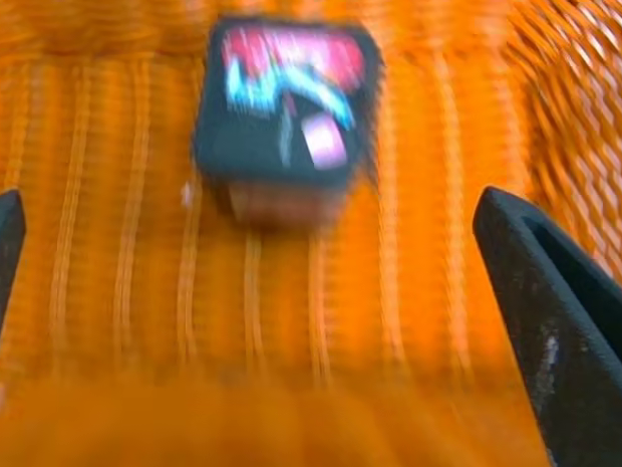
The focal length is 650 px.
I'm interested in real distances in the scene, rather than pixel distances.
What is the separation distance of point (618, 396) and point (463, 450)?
0.368ft

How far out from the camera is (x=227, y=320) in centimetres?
24.0

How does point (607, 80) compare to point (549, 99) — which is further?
point (549, 99)

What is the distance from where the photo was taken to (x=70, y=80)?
254 millimetres

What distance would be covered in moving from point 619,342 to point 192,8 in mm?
196

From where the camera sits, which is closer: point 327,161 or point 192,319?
point 327,161

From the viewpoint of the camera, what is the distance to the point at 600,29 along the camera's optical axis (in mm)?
229

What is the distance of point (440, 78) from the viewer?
26.3 centimetres

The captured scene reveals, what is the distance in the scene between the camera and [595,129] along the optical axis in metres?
0.23

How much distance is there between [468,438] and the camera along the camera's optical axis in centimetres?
19.8

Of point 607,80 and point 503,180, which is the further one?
point 503,180

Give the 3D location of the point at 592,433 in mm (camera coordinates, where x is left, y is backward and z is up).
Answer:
(-36, -92, -26)

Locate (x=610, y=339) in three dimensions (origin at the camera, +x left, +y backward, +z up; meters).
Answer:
(-0.040, -0.097, -0.015)

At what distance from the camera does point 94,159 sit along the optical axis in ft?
0.81

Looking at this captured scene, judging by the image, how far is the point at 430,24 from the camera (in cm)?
25.7

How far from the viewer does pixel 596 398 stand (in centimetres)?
9.1

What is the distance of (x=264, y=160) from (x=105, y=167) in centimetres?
8.1

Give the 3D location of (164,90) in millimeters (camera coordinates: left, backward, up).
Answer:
(59, -256, 57)

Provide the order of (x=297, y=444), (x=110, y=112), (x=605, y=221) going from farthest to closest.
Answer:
1. (x=110, y=112)
2. (x=605, y=221)
3. (x=297, y=444)

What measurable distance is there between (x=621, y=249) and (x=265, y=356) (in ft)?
0.39

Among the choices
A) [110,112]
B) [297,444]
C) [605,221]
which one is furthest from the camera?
[110,112]

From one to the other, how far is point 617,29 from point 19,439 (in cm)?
22.4
